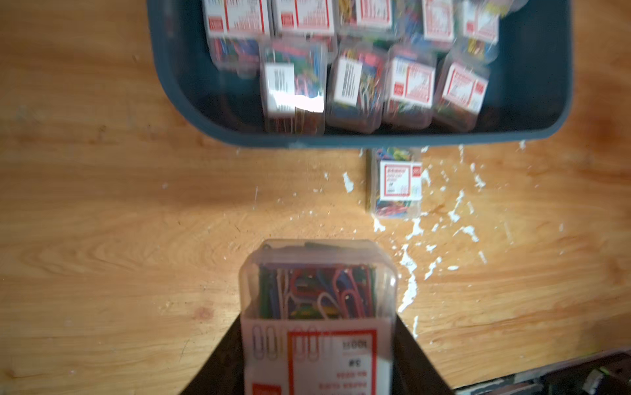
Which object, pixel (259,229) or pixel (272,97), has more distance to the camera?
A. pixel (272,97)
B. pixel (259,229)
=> B
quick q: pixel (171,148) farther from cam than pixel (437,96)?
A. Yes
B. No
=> B
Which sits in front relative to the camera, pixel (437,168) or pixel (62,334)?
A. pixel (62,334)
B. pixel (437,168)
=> A
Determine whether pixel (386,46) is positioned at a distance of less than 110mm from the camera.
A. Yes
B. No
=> B
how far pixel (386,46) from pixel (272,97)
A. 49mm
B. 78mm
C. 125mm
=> C
